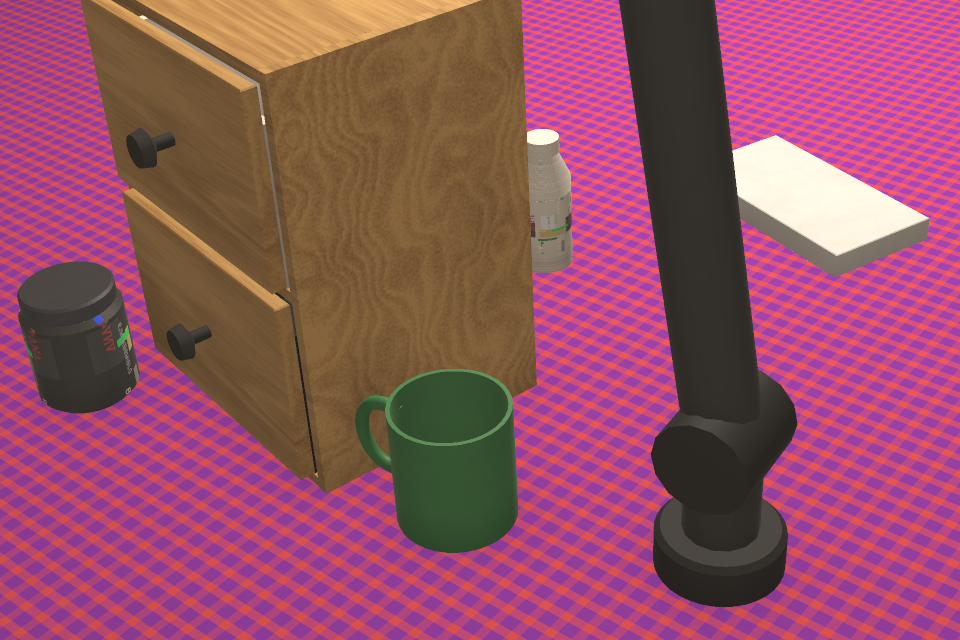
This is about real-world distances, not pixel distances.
The estimated distance from the spot at pixel (471, 36) to the spot at pixel (5, 385) is 20 inches.
The jar near (77, 337) has a depth from the camera of 43 inches.
From the lens, the box near (820, 208) is about 51 inches away.
From the lens, the mug near (448, 477) is about 38 inches away.
From the camera's viewpoint, the closer of the spot at pixel (5, 385) and the spot at pixel (471, 36) is the spot at pixel (471, 36).
